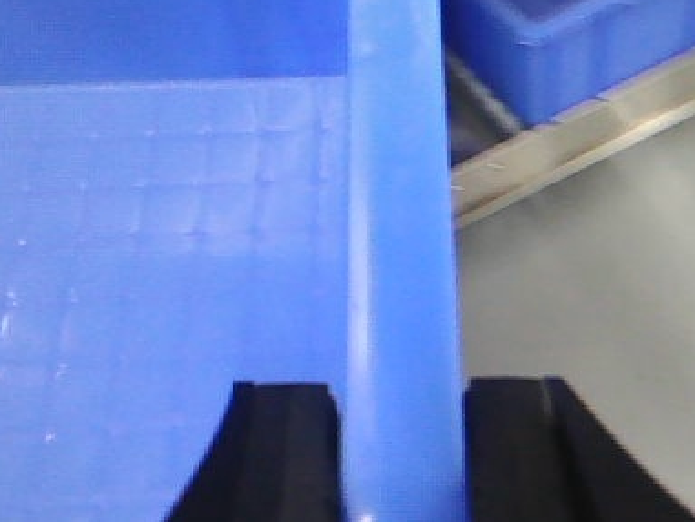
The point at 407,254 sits 12 centimeters from the camera.
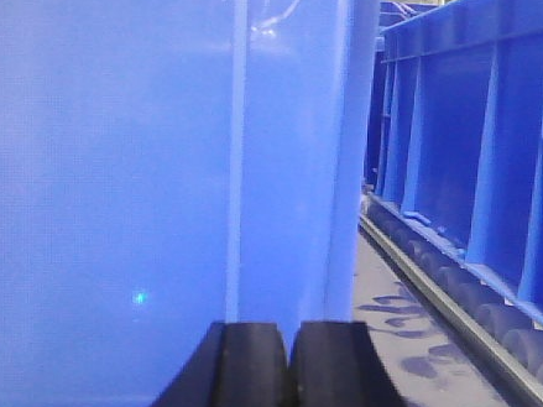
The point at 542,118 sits 27 centimeters from the camera.
